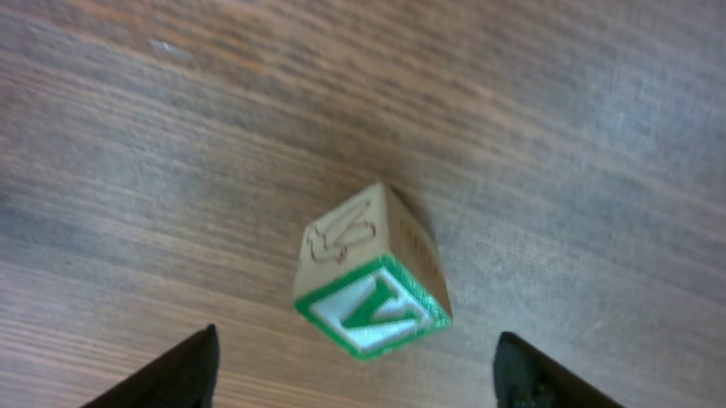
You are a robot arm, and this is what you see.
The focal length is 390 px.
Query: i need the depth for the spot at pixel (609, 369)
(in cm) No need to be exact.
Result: 16 cm or so.
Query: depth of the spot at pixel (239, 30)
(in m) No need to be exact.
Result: Its depth is about 0.09 m.
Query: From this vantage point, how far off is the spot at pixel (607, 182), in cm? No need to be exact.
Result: It's roughly 11 cm from the lens.
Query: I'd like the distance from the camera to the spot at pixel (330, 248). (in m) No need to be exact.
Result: 0.10 m, roughly.
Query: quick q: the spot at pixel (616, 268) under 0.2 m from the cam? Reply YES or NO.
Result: YES
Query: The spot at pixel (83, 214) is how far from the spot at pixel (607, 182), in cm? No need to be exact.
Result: It's about 15 cm.
